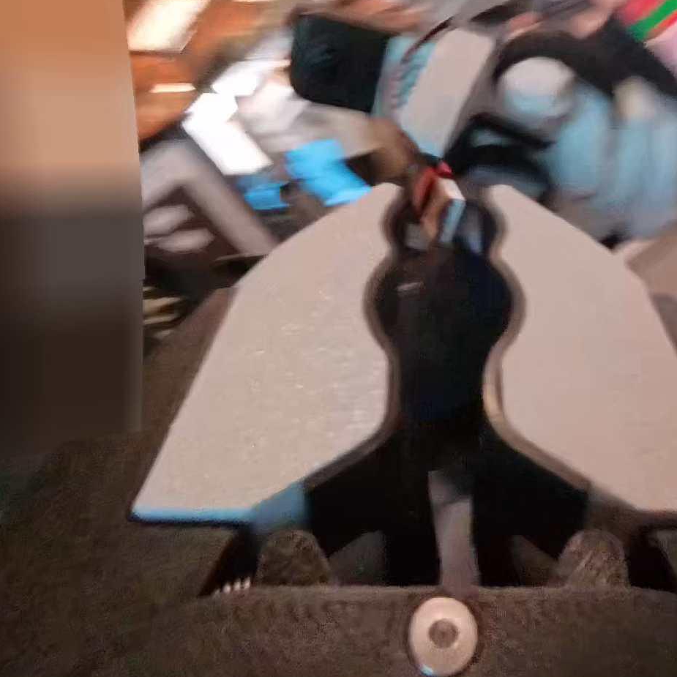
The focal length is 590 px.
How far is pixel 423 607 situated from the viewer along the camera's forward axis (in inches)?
2.23

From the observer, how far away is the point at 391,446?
0.262ft

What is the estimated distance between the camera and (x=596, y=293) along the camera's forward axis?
88 mm

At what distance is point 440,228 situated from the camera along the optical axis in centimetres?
13.9

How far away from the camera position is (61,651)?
0.063m

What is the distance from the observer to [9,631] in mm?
66

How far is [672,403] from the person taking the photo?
7.2 cm

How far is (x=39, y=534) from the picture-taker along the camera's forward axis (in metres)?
0.072

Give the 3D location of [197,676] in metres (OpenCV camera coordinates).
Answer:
(-0.010, 0.026, 0.056)

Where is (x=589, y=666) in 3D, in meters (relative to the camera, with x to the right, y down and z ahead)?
(0.022, 0.026, 0.051)

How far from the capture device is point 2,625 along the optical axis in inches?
2.61

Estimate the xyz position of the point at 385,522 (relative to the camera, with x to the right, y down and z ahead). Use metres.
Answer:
(0.034, 0.096, 0.352)
